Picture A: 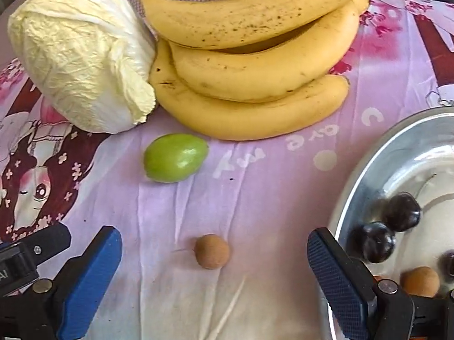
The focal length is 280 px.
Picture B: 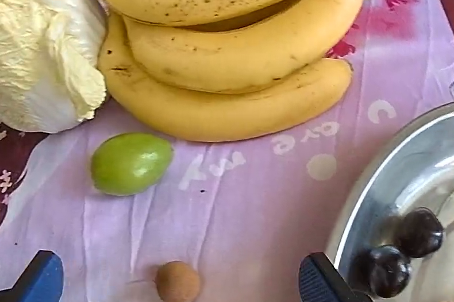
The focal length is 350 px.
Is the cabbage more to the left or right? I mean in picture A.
Left
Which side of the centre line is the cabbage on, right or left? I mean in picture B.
Left
